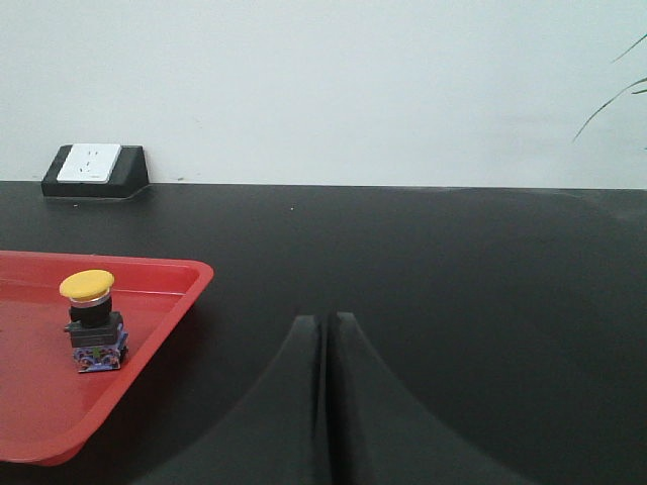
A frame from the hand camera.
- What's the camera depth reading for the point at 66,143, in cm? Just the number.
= 90.3
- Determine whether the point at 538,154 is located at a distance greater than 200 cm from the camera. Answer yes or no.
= no
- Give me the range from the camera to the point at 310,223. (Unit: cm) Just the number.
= 71.1
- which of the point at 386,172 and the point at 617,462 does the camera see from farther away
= point at 386,172
